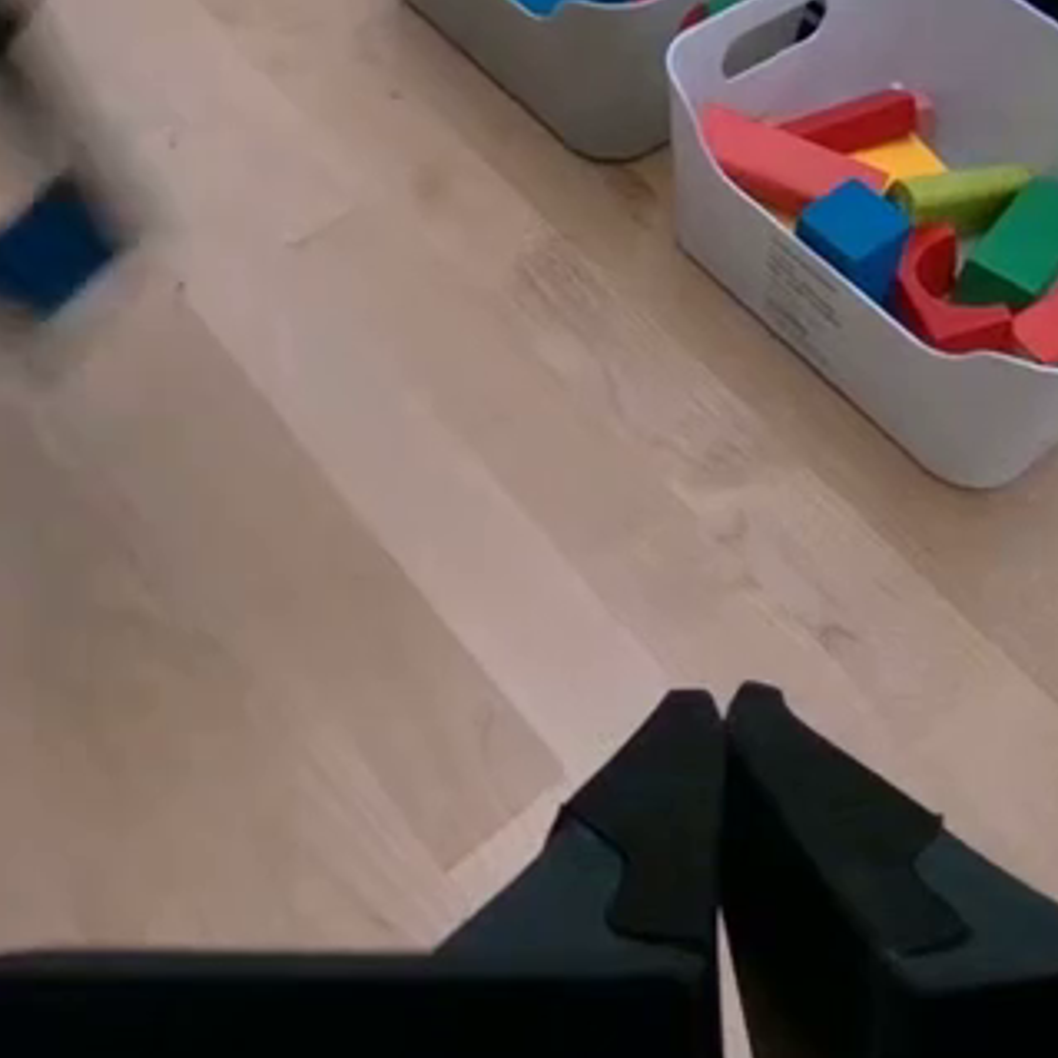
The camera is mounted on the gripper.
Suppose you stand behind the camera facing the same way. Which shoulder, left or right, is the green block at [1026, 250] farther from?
left
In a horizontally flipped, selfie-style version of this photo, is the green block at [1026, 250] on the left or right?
left
